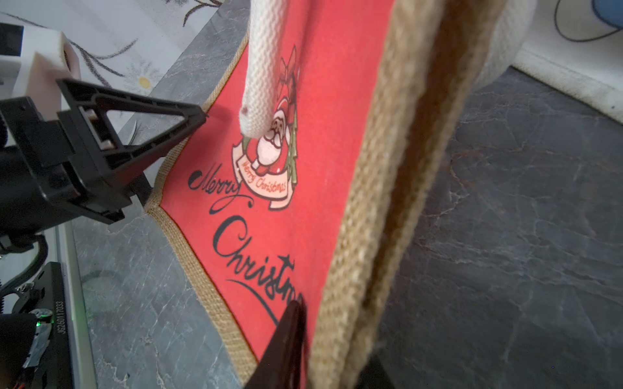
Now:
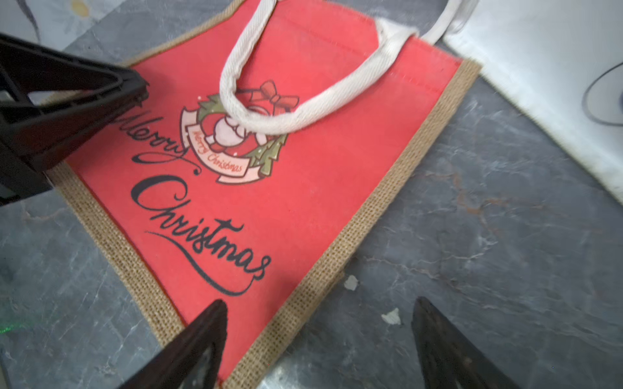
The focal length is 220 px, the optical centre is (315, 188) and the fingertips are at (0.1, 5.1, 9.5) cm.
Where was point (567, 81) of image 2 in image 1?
[532, 11]
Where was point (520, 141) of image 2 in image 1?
[494, 87]
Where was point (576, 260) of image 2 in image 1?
[567, 199]
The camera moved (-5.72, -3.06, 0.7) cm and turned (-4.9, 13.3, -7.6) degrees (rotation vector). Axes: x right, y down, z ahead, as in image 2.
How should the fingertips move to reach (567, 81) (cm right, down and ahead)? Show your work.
Match in image 1: (532, 11)
Lens distortion: small
With the camera's turn undone = (532, 11) rotated by (4.9, -13.3, 7.6) degrees = (477, 39)
Shift in x = 477 − 567 = -90 px
Pixels from centre = 477 − 315 = 162 px
Depth = (focal length × move right − pixels from centre × move ahead) / shift = (220 × (-5.72) − 162 × 0.7) / (-90) = (-1258.4 − 113.4) / (-90) = -1371.8 / (-90) = 15.2 cm
Right of the camera ≈ 17.5 cm
Down from the camera ≈ -6.9 cm
From the fingertips = (right, down, depth) − fingertips = (17.5, -6.9, 15.2) − (0.1, 5.1, 9.5) = (17.4, -12.0, 5.7) cm
Would closing now pinch that exact spot? no
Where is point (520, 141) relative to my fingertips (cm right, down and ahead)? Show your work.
Match in image 1: (494, 87)
Lens distortion: small
With the camera's turn undone = (494, 87) rotated by (4.9, -13.3, 7.6) degrees = (437, 99)
Shift in x = 437 − 520 = -83 px
Pixels from centre = 437 − 315 = 122 px
Depth = (focal length × move right − pixels from centre × move ahead) / shift = (220 × (-5.72) − 122 × 0.7) / (-83) = (-1258.4 − 85.4) / (-83) = -1343.8 / (-83) = 16.2 cm
Right of the camera ≈ 15.1 cm
Down from the camera ≈ -3.3 cm
From the fingertips = (right, down, depth) − fingertips = (15.1, -3.3, 16.2) − (0.1, 5.1, 9.5) = (15.0, -8.4, 6.7) cm
Would closing now pinch that exact spot? no
